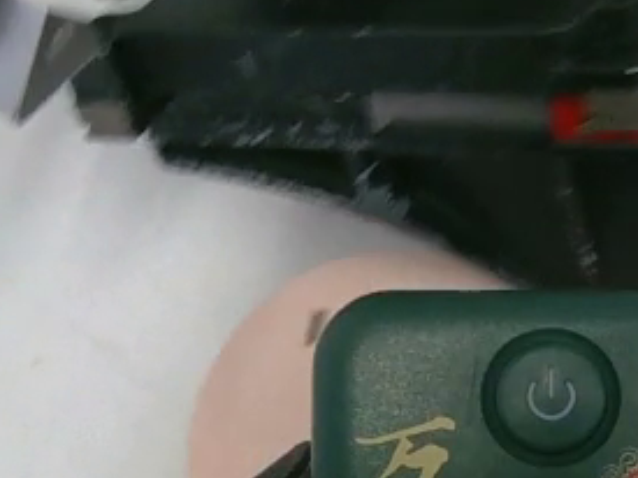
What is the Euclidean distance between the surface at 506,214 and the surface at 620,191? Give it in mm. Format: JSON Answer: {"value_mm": 25}
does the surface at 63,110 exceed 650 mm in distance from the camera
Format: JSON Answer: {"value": false}
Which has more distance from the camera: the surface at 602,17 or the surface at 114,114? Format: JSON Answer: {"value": "surface at 114,114"}
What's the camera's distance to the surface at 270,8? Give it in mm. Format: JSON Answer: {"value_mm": 157}
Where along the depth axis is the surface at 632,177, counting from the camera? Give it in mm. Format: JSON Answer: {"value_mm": 170}
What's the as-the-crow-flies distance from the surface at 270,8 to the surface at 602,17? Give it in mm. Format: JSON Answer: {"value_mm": 49}
